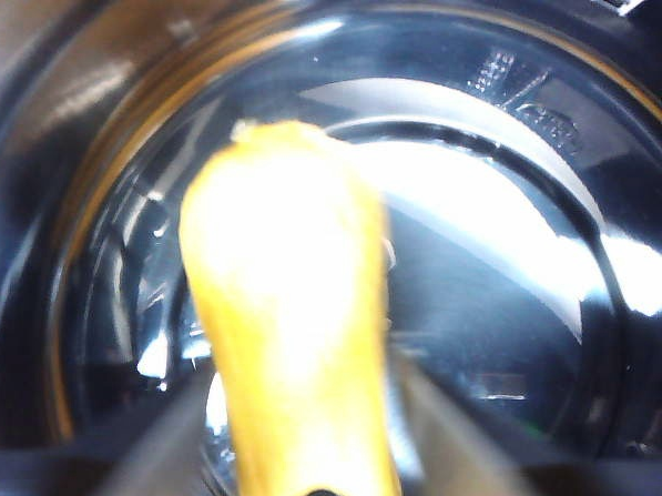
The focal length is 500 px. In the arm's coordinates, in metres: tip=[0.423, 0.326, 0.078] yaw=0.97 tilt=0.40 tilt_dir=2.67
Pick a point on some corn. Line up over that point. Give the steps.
Corn: at (286, 312)
Where the gripper would land: (315, 361)
Offset right in the image ≈ -0.006 m
Offset up in the image ≈ 0.015 m
Image right, in the arm's axes = (cos(yaw), sin(yaw)) = (cos(0.97), sin(0.97)) = (0.565, 0.825)
Image up, in the arm's axes = (-sin(yaw), cos(yaw)) = (-0.825, 0.565)
Move = offset right × image right + offset up × image up = -0.006 × (0.565, 0.825) + 0.015 × (-0.825, 0.565) = (-0.016, 0.004) m
Target = tip + move = (0.423, 0.326) + (-0.016, 0.004) = (0.407, 0.330) m
Distance to move = √((-0.016)² + 0.004²) = 0.016 m
Already lined up (within 0.02 m)? 0.016 < 0.02, so yes
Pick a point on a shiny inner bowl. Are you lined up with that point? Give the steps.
Shiny inner bowl: at (507, 279)
Where the gripper would land: (315, 361)
Offset right in the image ≈ 0.058 m
Offset up in the image ≈ 0.023 m
Image right, in the arm's axes = (cos(yaw), sin(yaw)) = (cos(0.97), sin(0.97)) = (0.565, 0.825)
Image up, in the arm's axes = (-sin(yaw), cos(yaw)) = (-0.825, 0.565)
Move = offset right × image right + offset up × image up = 0.058 × (0.565, 0.825) + 0.023 × (-0.825, 0.565) = (0.014, 0.061) m
Target = tip + move = (0.423, 0.326) + (0.014, 0.061) = (0.437, 0.387) m
Distance to move = √(0.014² + 0.061²) = 0.063 m
Lined up (within 0.02 m)? 0.063 ≥ 0.02, so no
